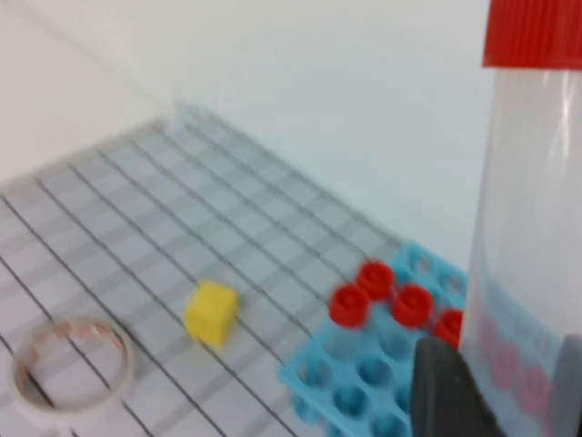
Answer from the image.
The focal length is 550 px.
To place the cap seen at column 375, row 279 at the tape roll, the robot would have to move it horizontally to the left in the image.
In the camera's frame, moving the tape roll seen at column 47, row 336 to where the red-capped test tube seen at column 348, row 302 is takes 243 millimetres right, 34 millimetres up and 49 millimetres back.
